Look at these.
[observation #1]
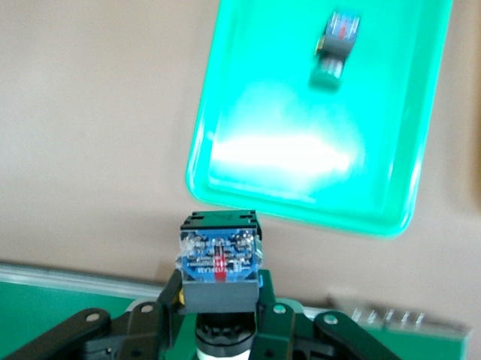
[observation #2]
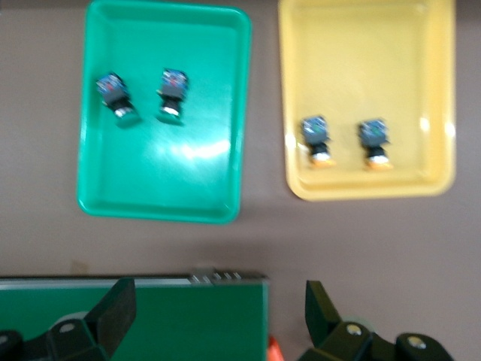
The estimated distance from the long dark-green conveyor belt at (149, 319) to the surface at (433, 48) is 61 cm.
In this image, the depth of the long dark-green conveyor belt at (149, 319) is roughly 41 cm.
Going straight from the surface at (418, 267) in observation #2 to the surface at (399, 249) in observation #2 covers 5 cm.
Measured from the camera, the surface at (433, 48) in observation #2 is 47 cm away.
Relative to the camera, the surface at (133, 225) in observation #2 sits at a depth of 48 cm.
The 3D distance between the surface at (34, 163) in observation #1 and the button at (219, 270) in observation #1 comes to 34 cm.
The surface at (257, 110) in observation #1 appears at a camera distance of 35 cm.
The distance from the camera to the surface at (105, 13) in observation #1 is 36 cm.
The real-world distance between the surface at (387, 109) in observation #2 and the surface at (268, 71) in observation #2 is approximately 21 cm.
